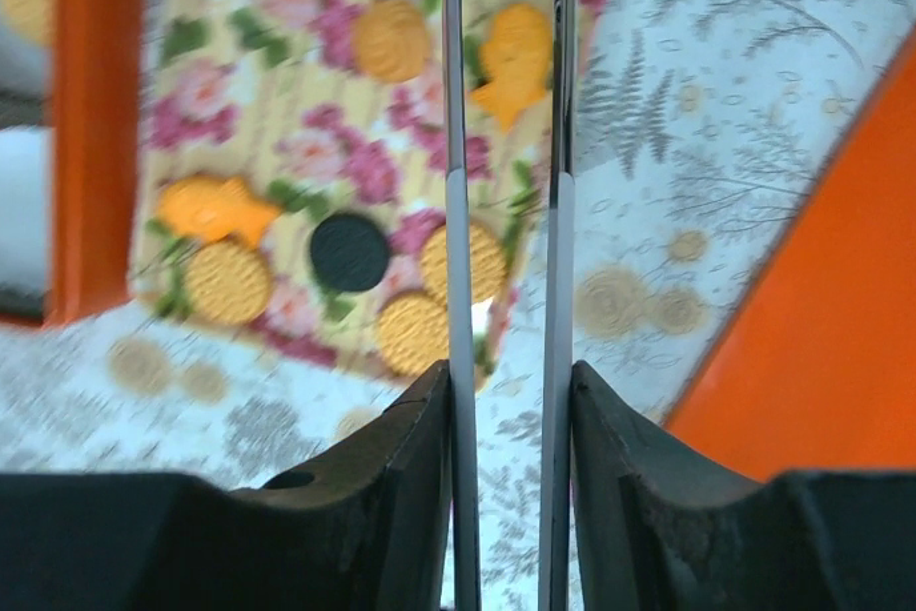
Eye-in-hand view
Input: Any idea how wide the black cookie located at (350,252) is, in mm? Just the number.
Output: 46
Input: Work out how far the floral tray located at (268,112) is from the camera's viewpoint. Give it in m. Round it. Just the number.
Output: 0.31
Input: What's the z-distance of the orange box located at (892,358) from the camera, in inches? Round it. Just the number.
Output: 13
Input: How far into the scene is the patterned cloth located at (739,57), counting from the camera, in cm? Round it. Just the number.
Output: 31
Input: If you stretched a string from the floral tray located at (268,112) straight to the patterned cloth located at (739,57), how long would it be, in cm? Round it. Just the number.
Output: 26
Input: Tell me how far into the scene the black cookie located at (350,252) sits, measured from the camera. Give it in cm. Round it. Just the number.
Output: 32
